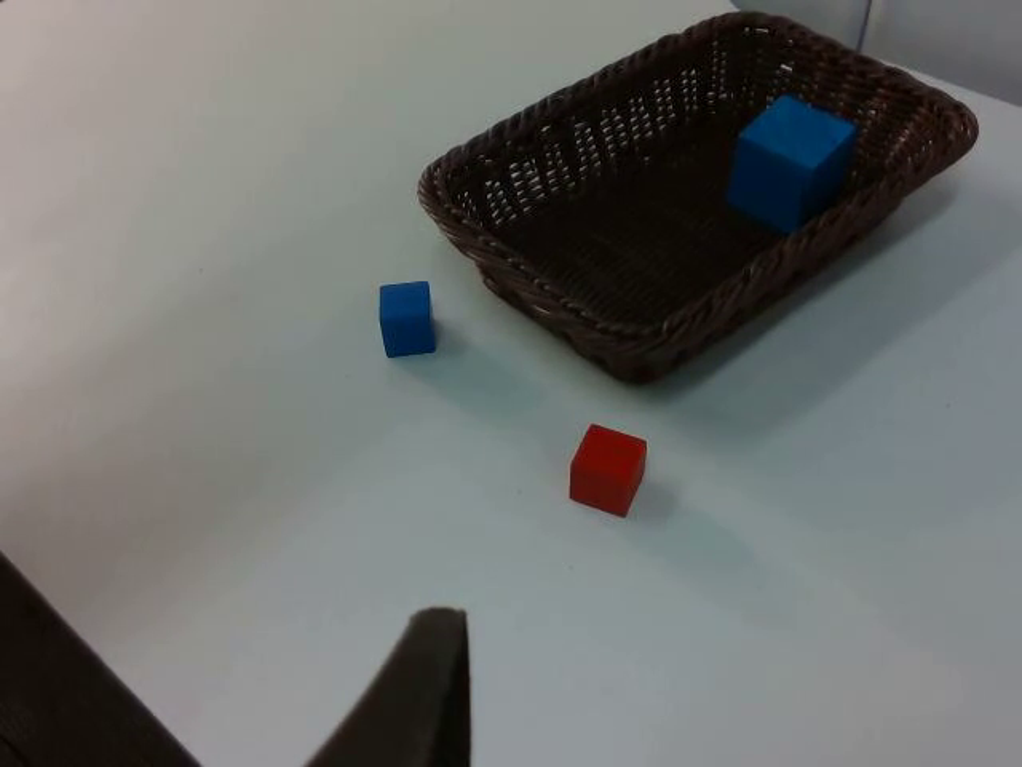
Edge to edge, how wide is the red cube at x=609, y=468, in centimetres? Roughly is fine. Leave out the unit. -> 3
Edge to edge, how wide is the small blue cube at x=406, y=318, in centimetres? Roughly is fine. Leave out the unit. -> 3
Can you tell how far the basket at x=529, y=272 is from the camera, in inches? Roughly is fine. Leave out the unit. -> 20
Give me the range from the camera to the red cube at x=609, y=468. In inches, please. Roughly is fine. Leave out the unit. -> 18
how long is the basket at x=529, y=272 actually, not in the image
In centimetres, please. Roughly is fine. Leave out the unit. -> 28
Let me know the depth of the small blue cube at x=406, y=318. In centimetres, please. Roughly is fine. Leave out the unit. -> 53
